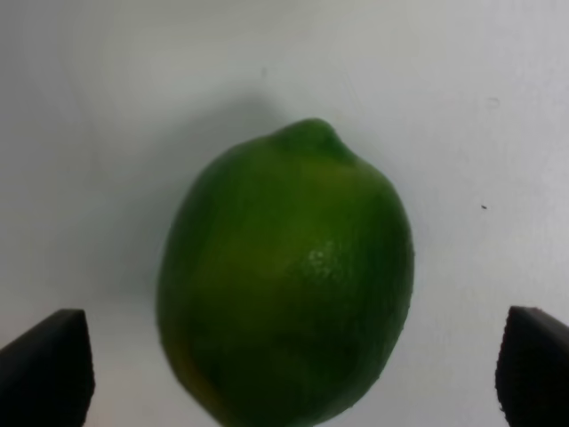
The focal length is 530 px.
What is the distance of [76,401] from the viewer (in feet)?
0.365

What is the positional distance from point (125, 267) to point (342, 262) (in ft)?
0.303

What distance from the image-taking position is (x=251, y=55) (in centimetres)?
16.6

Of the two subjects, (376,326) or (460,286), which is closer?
(376,326)

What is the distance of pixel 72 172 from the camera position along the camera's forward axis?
178 millimetres

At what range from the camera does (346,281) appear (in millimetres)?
120

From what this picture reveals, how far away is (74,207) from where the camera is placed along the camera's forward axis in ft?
0.593

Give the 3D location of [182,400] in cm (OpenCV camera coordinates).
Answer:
(-3.5, 6.5, 19.1)

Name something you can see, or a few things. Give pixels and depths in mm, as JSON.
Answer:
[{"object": "lime", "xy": [287, 277], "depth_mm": 117}]

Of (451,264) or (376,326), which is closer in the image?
(376,326)

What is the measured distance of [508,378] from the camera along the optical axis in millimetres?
117

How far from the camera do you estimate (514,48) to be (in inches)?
6.26

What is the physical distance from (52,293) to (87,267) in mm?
16

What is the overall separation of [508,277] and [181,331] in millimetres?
107

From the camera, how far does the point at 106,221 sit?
18.1cm

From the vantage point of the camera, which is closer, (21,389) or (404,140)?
(21,389)

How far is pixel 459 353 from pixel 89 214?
0.132 m

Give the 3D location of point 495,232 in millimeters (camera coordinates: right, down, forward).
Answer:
(67, 5, 170)
